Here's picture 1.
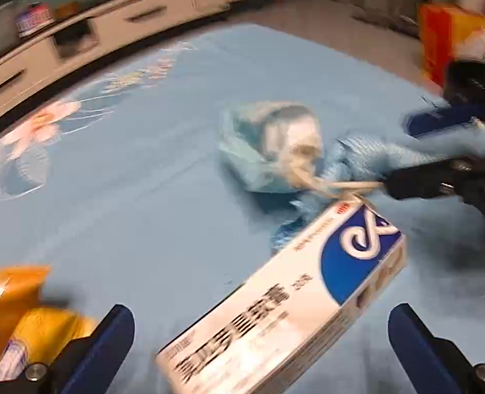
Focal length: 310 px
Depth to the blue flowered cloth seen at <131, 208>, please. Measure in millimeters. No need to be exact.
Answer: about 203 mm
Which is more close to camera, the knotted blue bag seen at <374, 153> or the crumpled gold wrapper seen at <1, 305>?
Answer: the crumpled gold wrapper
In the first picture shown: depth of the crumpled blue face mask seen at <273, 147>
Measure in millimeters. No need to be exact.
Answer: about 176 mm
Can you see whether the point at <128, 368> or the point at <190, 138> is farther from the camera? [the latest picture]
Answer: the point at <190, 138>
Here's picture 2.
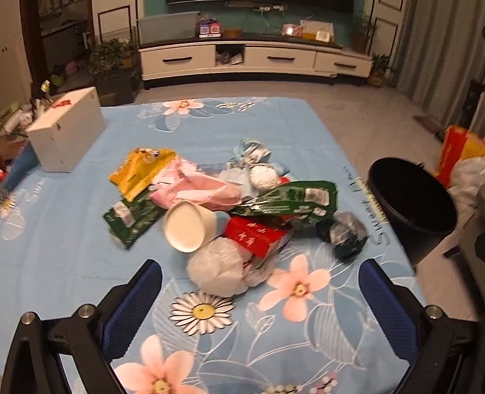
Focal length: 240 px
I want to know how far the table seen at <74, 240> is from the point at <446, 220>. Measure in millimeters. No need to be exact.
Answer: about 695 mm
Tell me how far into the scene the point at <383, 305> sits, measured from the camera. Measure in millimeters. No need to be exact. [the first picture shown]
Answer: about 138 mm
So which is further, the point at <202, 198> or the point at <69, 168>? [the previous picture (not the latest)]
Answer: the point at <69, 168>
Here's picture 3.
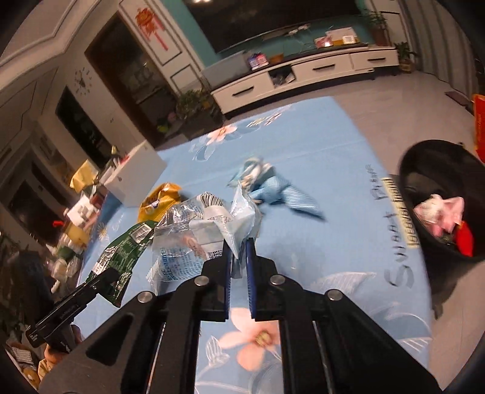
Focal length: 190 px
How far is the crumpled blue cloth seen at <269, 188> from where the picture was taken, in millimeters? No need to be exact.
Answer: about 257 mm
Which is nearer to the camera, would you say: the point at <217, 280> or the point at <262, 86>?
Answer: the point at <217, 280>
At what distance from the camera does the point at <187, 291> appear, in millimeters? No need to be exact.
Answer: about 70 mm
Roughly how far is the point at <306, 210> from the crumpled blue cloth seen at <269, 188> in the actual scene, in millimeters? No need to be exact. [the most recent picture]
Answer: about 59 mm
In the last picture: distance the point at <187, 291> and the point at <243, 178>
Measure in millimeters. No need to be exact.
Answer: about 230 mm
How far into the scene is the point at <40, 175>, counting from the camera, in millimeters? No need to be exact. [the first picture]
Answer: about 247 mm
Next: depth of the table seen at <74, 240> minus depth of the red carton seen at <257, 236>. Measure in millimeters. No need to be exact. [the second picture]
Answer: about 55 mm
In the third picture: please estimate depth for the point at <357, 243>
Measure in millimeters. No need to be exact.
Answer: about 175 mm
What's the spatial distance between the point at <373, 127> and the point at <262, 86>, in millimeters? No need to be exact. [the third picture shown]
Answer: about 1105 mm
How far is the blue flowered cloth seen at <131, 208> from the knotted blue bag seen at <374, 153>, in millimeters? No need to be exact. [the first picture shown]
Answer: about 161 mm
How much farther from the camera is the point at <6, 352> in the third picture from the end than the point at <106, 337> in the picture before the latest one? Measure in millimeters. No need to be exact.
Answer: 22 mm
